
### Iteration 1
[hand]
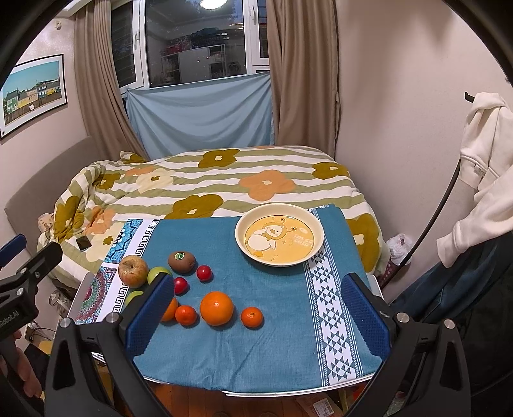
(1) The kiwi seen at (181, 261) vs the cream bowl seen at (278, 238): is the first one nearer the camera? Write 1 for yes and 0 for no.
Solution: 1
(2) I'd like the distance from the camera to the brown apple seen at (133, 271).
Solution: approx. 0.331 m

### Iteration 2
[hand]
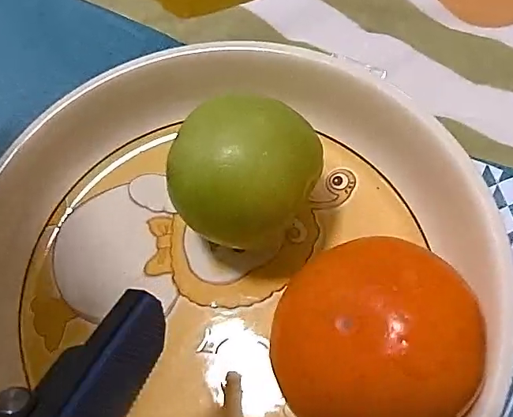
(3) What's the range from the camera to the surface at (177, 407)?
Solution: approx. 0.158 m
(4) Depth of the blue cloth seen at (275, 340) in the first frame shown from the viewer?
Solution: approx. 0.282 m

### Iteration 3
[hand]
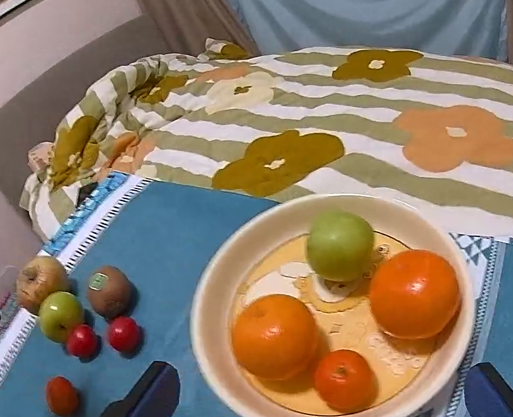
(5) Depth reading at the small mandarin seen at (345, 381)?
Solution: approx. 0.170 m
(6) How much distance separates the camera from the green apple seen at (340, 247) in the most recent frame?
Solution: approx. 0.226 m
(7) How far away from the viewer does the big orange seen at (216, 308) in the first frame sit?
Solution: approx. 0.287 m
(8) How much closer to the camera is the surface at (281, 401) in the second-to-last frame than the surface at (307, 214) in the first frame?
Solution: 0.328 m
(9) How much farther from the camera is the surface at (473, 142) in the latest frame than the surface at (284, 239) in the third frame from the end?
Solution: 0.152 m
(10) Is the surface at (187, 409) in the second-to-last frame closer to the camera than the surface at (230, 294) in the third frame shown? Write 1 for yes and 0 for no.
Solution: 1
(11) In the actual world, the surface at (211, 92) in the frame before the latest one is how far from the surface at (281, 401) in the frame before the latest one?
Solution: approx. 0.126 m
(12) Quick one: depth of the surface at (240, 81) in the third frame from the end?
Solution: approx. 1.299 m
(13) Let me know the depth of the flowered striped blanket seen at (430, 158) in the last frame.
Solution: approx. 0.612 m
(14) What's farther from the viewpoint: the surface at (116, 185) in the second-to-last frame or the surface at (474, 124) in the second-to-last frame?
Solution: the surface at (474, 124) in the second-to-last frame
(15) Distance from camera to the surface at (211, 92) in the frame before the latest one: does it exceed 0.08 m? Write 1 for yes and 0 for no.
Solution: 1
